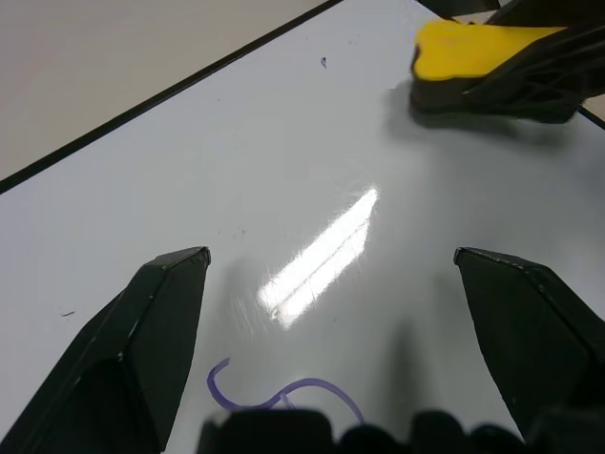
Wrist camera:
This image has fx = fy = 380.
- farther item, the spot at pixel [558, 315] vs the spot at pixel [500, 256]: The spot at pixel [500, 256].
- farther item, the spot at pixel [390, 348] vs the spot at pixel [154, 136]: The spot at pixel [154, 136].
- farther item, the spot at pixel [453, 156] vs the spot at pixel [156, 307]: The spot at pixel [453, 156].
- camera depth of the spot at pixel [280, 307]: 127 mm.
